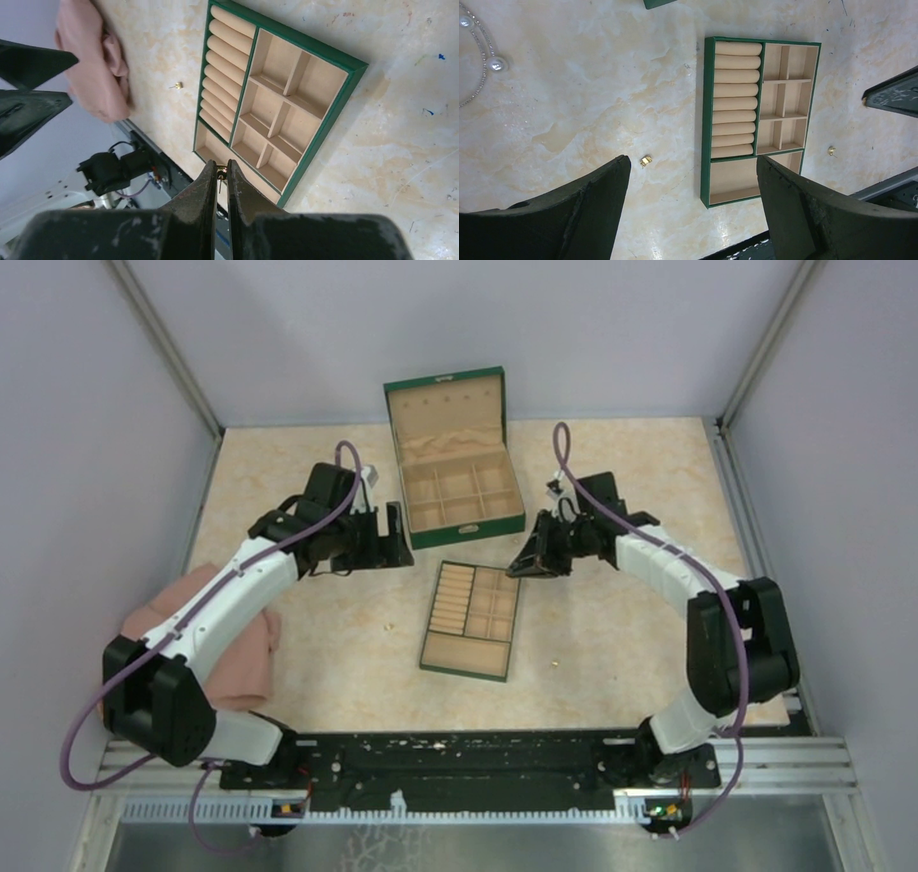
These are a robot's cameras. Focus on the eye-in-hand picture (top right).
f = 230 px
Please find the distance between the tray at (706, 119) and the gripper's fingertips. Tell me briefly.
The gap from the gripper tips to the tray at (706, 119) is around 0.146 m.
